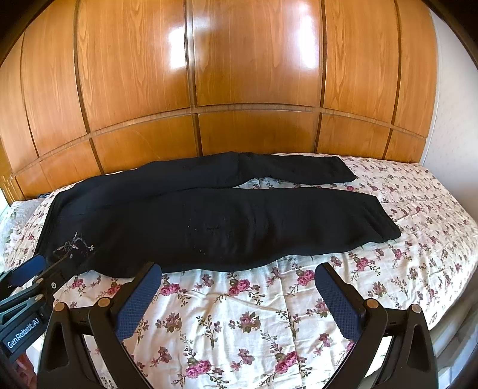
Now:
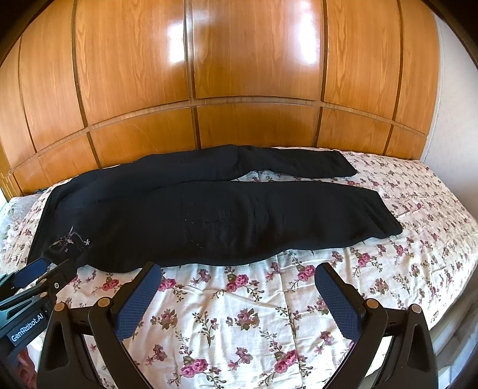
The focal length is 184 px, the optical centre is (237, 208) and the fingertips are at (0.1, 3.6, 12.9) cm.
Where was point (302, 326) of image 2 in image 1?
[301, 329]
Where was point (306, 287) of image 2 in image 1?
[305, 291]
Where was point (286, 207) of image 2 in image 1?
[286, 214]
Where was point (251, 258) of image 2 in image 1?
[252, 263]
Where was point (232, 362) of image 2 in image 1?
[234, 363]
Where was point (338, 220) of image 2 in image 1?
[336, 226]
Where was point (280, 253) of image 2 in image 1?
[280, 259]
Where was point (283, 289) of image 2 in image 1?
[284, 293]
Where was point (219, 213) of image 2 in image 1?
[219, 220]
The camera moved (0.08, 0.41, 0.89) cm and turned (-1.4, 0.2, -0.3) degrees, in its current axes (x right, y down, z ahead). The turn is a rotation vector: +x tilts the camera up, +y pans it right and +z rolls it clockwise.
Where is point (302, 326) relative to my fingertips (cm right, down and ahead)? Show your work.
Same point in image 1: (301, 329)
Lens distortion: too large to triangulate
Depth by eye: about 16.5 cm
Right of the camera: about 7.2 cm
Down from the camera: about 13.2 cm
From the fingertips = (right, down, depth) - fingertips = (7.2, 13.2, 16.5) - (0.1, 3.6, 12.9) = (7.1, 9.6, 3.6) cm
Between the fingers? no
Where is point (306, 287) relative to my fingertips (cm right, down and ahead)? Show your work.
Same point in image 1: (305, 291)
Lens distortion: too large to triangulate
Depth by eye: about 20.3 cm
Right of the camera: about 8.5 cm
Down from the camera: about 9.8 cm
From the fingertips = (right, down, depth) - fingertips = (8.5, 9.8, 20.3) - (0.1, 3.6, 12.9) = (8.4, 6.2, 7.4) cm
Between the fingers? no
